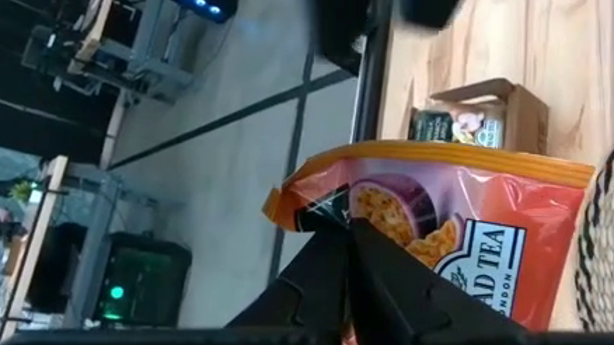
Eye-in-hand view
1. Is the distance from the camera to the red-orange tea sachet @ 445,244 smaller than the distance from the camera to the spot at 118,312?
yes
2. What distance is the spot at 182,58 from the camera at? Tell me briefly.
Looking through the camera, the spot at 182,58 is about 3.58 m away.
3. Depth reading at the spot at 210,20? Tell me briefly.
The camera is separated from the spot at 210,20 by 3.42 m.
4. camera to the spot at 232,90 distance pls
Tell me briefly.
The spot at 232,90 lies at roughly 2.95 m from the camera.
